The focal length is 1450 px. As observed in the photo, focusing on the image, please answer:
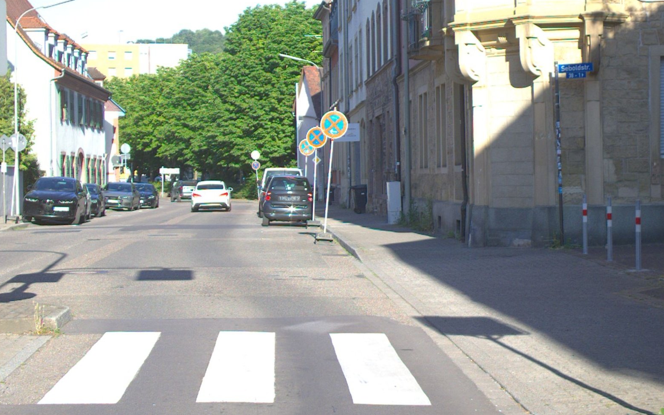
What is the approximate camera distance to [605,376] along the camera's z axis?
35.4 ft

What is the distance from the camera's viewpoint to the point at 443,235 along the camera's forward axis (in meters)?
30.8

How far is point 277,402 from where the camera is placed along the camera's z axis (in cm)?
959

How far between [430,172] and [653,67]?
12.5m

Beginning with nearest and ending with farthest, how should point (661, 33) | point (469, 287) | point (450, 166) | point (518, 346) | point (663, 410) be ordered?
point (663, 410)
point (518, 346)
point (469, 287)
point (661, 33)
point (450, 166)

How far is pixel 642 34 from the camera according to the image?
25.6m

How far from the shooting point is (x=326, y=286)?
1951cm

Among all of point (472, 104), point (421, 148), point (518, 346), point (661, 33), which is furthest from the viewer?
point (421, 148)

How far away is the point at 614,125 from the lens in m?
25.7

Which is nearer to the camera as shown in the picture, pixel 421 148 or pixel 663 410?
pixel 663 410

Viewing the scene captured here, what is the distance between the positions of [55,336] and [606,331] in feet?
16.4

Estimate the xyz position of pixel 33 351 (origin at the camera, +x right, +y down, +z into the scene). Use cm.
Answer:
(-252, 121, 1232)

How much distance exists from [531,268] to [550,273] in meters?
1.16

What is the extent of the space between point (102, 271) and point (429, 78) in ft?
55.2

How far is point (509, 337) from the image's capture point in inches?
525

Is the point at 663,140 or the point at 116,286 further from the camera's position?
the point at 663,140

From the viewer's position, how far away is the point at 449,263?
75.9 ft

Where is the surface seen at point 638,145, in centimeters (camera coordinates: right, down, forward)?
(541, -110, 2572)

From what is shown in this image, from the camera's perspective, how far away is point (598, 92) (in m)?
25.7

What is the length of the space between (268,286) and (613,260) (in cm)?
573

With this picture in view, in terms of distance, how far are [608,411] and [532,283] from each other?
9.82 m

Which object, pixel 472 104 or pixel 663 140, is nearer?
pixel 663 140

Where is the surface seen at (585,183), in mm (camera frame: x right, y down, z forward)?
(4496, -421, 25823)
